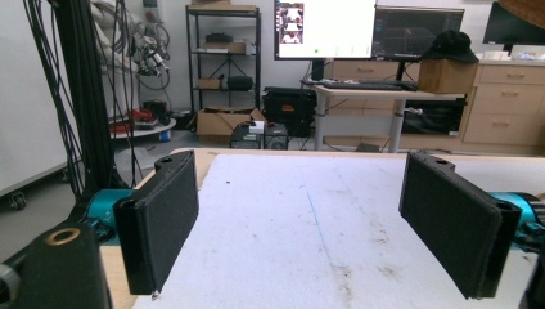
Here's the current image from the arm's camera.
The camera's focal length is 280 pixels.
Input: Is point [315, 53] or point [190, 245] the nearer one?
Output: Point [190, 245]
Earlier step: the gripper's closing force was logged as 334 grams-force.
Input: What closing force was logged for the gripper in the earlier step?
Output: The logged closing force was 334 grams-force.
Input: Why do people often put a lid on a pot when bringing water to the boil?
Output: A lid traps heat and steam, so the water boils faster.
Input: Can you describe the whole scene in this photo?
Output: Two black gripper jaws with teal parts frame a white, slightly stained work surface. Behind it is a lab or office space with a desk, computer monitors, drawers and a black shelving unit. A black hat sits on a cardboard box, and cables hang at the left.
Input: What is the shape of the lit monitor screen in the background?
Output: Rectangular
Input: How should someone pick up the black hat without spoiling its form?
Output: Lift it gently by the brim so the crown isn't crushed.
